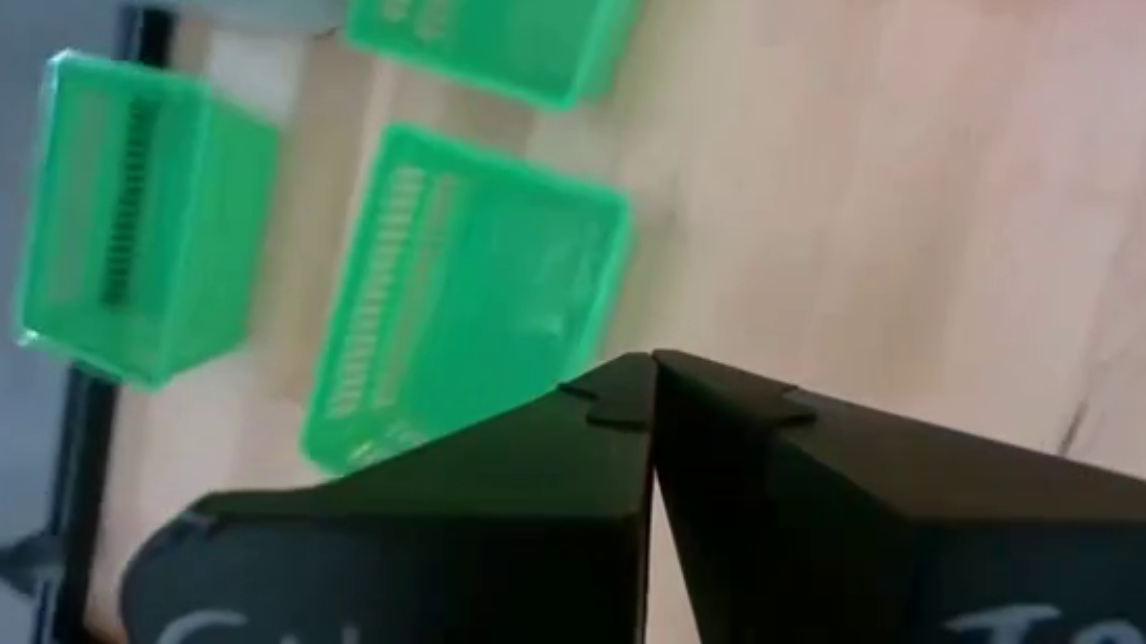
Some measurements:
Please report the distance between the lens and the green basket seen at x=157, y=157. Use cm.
39.8
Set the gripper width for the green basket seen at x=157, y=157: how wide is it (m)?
0.119
